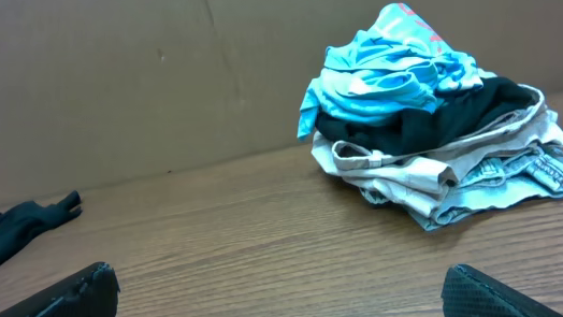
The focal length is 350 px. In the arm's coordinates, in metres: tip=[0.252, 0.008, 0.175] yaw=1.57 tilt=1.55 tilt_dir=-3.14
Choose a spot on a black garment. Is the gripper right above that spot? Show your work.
Black garment: at (417, 132)
Where the gripper would land: below the picture
Error right in the picture ≈ 0.116 m
Error up in the picture ≈ 0.247 m
Picture right, in the arm's axes = (cos(yaw), sin(yaw)) = (cos(1.57), sin(1.57)) = (0.001, 1.000)
Picture up, in the arm's axes = (-sin(yaw), cos(yaw)) = (-1.000, 0.001)
Move = error right * picture right + error up * picture up = 0.116 * (0.001, 1.000) + 0.247 * (-1.000, 0.001) = (-0.247, 0.116) m
Goal = tip + move = (0.252, 0.008) + (-0.247, 0.116) = (0.005, 0.124) m
Length of the move = sqrt((-0.247)^2 + 0.116^2) = 0.273 m
Lined up (within 0.02 m)? 0.273 >= 0.02, so no
